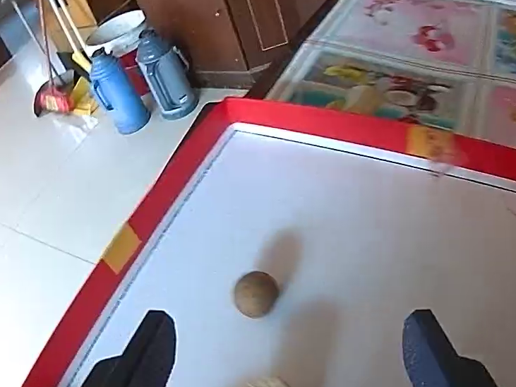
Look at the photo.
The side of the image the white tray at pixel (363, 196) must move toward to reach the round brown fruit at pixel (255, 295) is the left.
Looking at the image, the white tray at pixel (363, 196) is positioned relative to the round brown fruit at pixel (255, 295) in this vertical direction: up.
